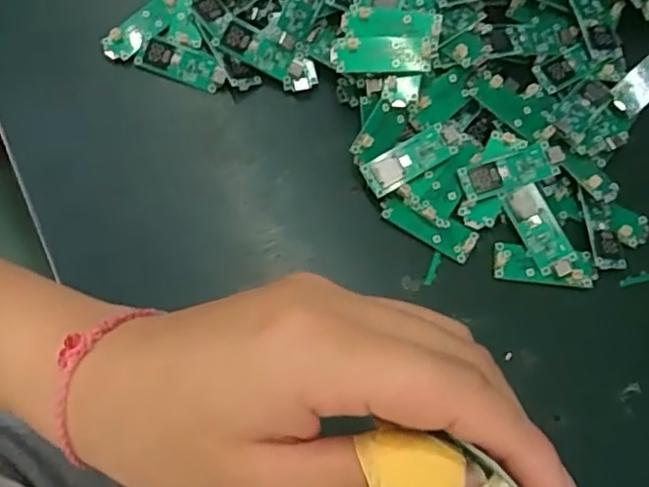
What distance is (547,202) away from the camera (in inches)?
12.85

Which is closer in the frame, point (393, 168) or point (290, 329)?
point (290, 329)

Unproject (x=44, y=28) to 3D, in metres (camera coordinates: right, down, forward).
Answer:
(-0.158, -0.121, 0.362)

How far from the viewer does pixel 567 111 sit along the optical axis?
339mm

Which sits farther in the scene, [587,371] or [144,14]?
[144,14]

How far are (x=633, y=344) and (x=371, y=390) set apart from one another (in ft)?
0.76

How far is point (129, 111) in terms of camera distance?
35.1 cm

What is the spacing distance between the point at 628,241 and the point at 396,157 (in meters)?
0.12

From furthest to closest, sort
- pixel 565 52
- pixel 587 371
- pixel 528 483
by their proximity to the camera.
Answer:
1. pixel 565 52
2. pixel 587 371
3. pixel 528 483

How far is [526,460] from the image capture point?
145 mm

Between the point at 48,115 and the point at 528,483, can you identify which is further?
the point at 48,115

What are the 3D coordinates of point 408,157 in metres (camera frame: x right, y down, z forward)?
(0.042, -0.044, 0.324)

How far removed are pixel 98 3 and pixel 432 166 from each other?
0.21 meters

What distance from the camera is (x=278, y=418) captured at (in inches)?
5.91

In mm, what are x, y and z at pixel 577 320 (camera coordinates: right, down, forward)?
(130, 40, 328)

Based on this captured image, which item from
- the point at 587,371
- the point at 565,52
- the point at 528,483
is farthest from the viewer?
the point at 565,52

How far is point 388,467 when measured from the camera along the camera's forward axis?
152mm

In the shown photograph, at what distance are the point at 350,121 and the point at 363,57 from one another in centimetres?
3.5

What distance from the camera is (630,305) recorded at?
32.5cm

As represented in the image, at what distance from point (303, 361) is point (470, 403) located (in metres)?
0.04

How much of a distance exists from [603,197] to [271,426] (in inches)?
9.40

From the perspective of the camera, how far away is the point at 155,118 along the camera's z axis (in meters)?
0.35

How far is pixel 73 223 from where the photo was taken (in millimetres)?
326
